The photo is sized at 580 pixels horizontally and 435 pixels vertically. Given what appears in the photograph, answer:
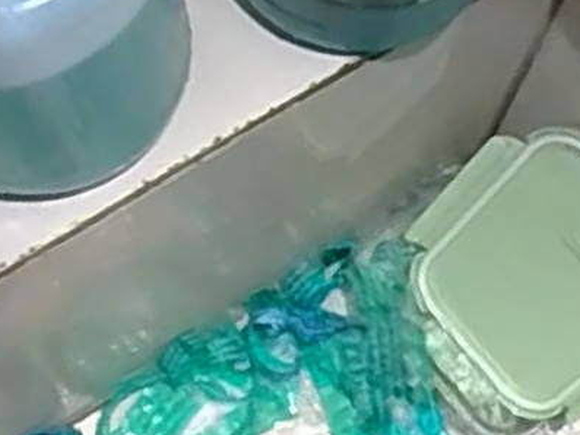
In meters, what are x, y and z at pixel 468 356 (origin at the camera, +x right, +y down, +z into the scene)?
(0.138, 0.108, 0.846)

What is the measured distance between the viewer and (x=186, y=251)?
34.36 inches

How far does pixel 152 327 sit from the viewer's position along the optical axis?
0.887m

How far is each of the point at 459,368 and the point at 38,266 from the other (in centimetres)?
34.1

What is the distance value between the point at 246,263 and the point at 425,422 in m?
0.190

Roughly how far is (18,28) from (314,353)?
0.545 m

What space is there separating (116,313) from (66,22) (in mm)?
514

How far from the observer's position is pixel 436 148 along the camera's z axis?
2.777 ft

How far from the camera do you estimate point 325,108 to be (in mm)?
830

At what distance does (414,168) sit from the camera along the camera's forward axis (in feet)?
2.808

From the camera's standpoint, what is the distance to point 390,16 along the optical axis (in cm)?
52.4

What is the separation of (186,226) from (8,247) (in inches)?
13.53

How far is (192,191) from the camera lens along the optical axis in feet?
2.814

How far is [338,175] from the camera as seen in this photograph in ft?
2.816

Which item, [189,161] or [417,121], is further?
[417,121]

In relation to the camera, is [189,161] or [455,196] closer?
[189,161]

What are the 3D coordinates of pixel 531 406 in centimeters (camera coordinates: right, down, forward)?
(17.9, 14.0, 81.5)

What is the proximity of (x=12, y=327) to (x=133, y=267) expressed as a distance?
0.358 feet

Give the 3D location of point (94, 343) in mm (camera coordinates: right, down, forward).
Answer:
(-161, 104, 876)

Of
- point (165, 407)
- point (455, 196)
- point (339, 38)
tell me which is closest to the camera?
point (339, 38)

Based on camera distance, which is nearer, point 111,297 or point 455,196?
point 455,196

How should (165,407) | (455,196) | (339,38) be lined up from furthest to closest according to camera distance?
(165,407) > (455,196) > (339,38)

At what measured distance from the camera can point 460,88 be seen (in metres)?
0.796
